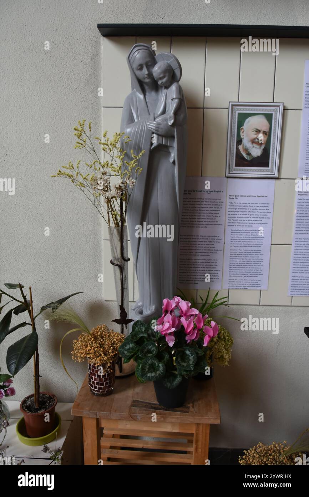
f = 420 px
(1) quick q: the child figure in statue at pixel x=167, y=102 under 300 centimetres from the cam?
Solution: yes
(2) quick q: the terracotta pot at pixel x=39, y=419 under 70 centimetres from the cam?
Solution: no
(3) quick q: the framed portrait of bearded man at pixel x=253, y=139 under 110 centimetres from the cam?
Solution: no
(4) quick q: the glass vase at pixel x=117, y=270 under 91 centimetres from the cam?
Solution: no
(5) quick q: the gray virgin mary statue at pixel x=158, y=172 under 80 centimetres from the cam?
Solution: no
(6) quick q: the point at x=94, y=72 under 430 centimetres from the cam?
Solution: yes
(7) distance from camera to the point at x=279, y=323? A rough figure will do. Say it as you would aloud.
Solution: one hundred eighty-eight centimetres
